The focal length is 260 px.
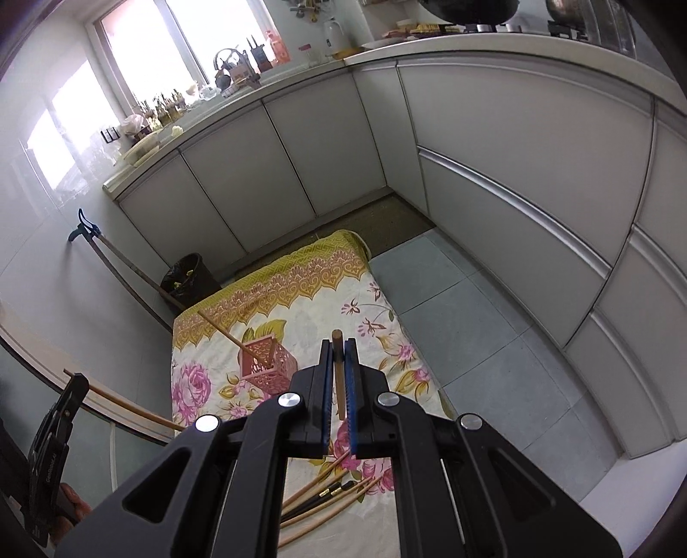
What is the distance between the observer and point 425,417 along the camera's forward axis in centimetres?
6.9

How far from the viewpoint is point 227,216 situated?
1.148 metres

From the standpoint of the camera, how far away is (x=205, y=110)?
1.189 metres

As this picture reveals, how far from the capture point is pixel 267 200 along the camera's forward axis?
3.851 ft

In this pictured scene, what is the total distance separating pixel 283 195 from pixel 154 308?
78.4 centimetres

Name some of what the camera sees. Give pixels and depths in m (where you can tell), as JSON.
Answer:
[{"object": "chopstick", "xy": [338, 378]}, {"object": "floral cloth", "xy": [300, 300], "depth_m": 0.645}]

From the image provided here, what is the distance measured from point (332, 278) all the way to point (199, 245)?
884 millimetres

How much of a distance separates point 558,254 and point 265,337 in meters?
0.646

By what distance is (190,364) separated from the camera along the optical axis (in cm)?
60.9

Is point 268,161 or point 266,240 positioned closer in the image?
point 268,161

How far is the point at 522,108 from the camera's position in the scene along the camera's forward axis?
331mm

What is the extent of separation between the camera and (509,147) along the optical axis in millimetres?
431

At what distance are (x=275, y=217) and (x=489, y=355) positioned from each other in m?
1.090

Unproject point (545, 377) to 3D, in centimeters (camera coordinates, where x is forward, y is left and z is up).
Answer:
(56.6, -60.7, -27.7)

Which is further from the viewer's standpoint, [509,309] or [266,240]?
[266,240]

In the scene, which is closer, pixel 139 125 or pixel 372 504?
pixel 372 504

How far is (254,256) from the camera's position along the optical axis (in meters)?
1.340

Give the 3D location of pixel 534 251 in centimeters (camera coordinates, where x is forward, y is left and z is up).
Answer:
(52.0, -48.3, 7.9)
